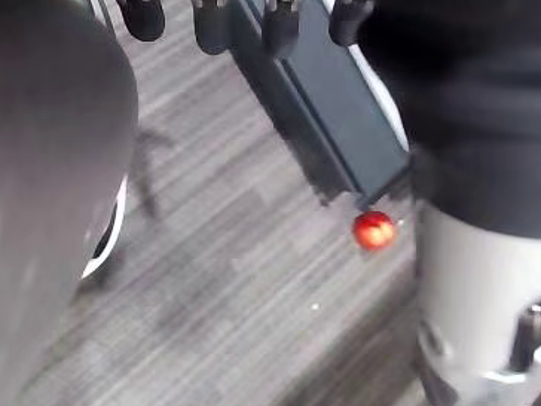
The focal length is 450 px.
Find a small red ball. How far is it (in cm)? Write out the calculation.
Pixel: (373, 228)
Endpoints: (354, 234), (394, 226)
Span in the image = √((394 − 354)² + (234 − 226)²) = 41 px
Physical span ≈ 6.1 cm
Depth = focal length × physical span / span in the image = 450 × 6.1 / 41 = 67.0 cm
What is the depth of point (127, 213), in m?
0.619
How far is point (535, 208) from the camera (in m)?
0.085
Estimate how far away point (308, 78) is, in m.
0.549
